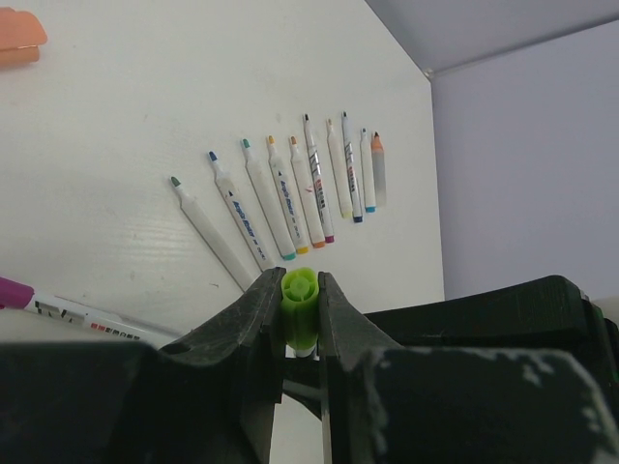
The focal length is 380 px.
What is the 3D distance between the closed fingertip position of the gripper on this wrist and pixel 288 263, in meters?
0.202

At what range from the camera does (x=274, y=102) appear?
1.148 feet

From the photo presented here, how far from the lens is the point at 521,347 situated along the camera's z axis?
13.8cm

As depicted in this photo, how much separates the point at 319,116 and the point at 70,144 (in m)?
0.266

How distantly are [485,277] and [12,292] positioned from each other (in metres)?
0.768

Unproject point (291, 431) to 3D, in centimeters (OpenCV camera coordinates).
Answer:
(-2.0, 17.4, 33.5)

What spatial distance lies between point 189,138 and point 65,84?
0.265ft

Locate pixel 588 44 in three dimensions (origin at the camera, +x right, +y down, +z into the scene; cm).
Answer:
(50.2, -34.9, 68.4)

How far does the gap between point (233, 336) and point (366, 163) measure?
0.431 metres

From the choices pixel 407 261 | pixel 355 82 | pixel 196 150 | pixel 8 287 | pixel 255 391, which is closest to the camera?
pixel 255 391

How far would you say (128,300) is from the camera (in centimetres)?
22.1

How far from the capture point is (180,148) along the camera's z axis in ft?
0.851

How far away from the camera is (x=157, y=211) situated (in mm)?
241

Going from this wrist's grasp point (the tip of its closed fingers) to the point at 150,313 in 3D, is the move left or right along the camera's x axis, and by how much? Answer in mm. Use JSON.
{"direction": "left", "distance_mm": 96}

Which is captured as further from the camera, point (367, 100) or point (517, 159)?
point (517, 159)

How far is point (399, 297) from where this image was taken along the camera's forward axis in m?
0.565

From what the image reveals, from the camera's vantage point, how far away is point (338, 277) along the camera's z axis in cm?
42.1

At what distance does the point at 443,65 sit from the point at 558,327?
824 mm

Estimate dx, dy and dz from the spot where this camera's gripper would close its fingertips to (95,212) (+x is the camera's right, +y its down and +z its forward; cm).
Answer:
(-11.7, -2.9, 6.0)

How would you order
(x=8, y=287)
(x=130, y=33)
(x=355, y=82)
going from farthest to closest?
1. (x=355, y=82)
2. (x=130, y=33)
3. (x=8, y=287)

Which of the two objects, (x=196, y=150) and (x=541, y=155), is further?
(x=541, y=155)

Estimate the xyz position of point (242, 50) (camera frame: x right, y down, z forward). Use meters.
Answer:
(-0.060, -0.157, 0.319)

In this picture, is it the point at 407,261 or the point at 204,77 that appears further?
the point at 407,261

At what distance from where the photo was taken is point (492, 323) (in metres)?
0.141

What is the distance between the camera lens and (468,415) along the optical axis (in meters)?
0.031

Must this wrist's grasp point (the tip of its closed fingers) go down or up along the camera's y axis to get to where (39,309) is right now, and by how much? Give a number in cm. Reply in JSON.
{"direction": "down", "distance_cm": 1.9}

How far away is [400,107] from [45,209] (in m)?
0.563
